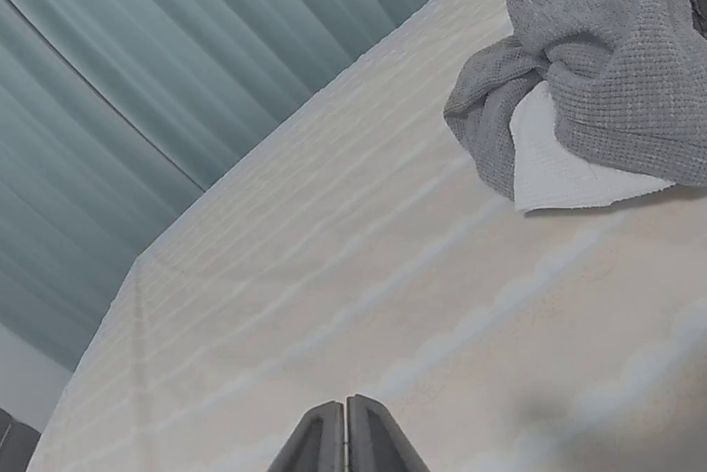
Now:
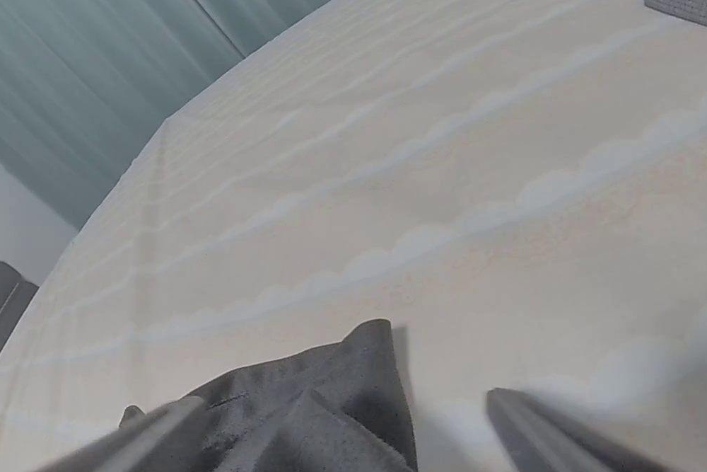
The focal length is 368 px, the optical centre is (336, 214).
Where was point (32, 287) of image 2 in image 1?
[29, 431]
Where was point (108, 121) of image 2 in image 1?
[81, 259]
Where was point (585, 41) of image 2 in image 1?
[436, 229]
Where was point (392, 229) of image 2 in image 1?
[310, 404]
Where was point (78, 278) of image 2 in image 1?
[82, 431]
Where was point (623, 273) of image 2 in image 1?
[430, 436]
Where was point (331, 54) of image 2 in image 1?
[269, 215]
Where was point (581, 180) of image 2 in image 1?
[415, 367]
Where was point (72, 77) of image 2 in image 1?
[42, 221]
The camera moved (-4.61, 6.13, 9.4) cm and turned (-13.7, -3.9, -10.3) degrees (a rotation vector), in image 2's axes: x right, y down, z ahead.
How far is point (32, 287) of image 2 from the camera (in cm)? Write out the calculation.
Same point in image 1: (29, 431)
Lens distortion: too large to triangulate
Depth by eye ≈ 171.1 cm
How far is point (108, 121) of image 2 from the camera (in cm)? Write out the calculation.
Same point in image 1: (81, 259)
Lens distortion: too large to triangulate
Depth by eye ≈ 158.7 cm
